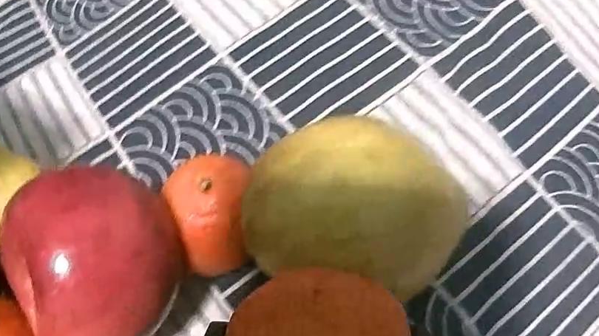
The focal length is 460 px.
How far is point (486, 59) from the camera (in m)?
0.21
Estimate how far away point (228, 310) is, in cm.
18.8
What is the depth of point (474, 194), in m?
0.20
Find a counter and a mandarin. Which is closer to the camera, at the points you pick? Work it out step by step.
Counter: at (594, 158), depth: about 19.4 cm
Mandarin: at (209, 214), depth: about 16.0 cm
Compare the depths: 16.0 < 19.4
Closer: mandarin
